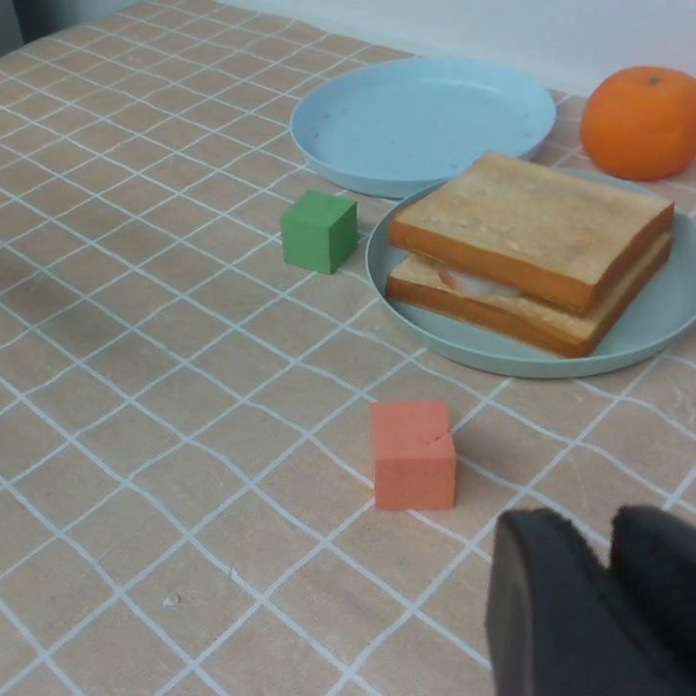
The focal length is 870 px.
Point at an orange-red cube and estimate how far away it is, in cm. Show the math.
Position in the image: (413, 441)
Edges: (410, 401), (417, 510)
Size in the image = sqrt((417 - 410)^2 + (510 - 401)^2) = 109 px
Physical size: about 4.8 cm
Distance from the camera = focal length * physical size / size in the image = 870 * 4.8 / 109 = 38.3 cm
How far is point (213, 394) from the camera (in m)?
0.471
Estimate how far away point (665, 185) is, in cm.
56.7
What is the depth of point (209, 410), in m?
0.462
